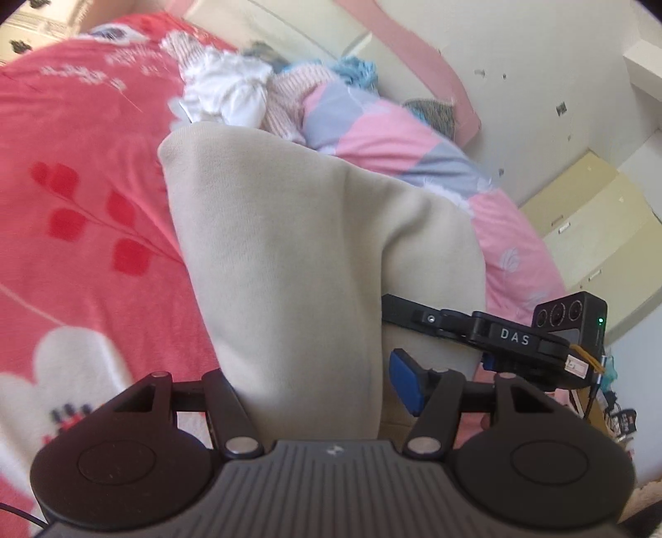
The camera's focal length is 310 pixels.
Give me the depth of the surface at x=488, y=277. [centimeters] 50.3cm
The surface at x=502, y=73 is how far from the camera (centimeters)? 107.7cm
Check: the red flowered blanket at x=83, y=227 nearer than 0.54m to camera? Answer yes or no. Yes
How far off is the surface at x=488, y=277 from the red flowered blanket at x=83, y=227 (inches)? 23.6in
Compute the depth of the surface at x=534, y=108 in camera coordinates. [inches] 47.7in
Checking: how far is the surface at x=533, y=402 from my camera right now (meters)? 0.075m
